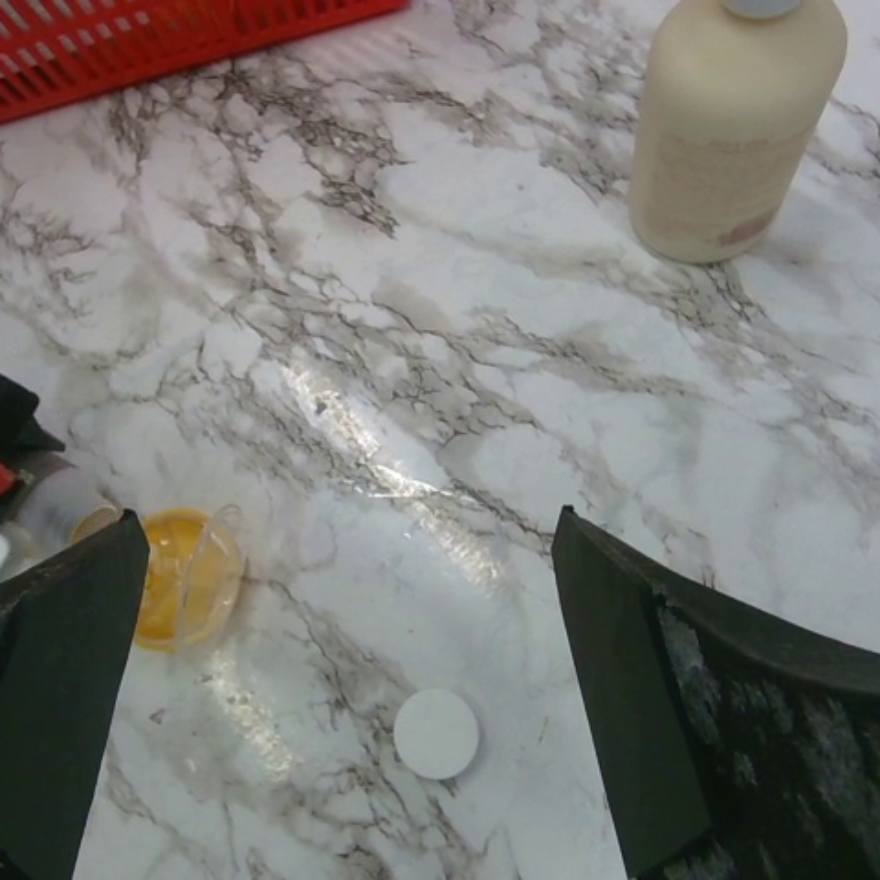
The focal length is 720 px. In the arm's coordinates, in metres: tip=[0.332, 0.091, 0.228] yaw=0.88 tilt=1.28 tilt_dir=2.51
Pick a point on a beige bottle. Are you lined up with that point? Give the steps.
Beige bottle: pixel (741, 74)
Going straight down, the gripper lands at: (454, 660)
Offset right in the picture ≈ 0.139 m
Offset up in the picture ≈ 0.207 m
Picture right, in the arm's axes = (cos(yaw), sin(yaw)) = (cos(0.88), sin(0.88)) = (0.637, 0.771)
Picture up, in the arm's axes = (-sin(yaw), cos(yaw)) = (-0.771, 0.637)
Move = offset right × picture right + offset up × picture up = 0.139 × (0.637, 0.771) + 0.207 × (-0.771, 0.637) = (-0.071, 0.239) m
Goal = tip + move = (0.332, 0.091) + (-0.071, 0.239) = (0.261, 0.330) m
Length of the move = √((-0.071)² + 0.239²) = 0.249 m
Lined up (within 0.02 m)? 0.249 ≥ 0.02, so no
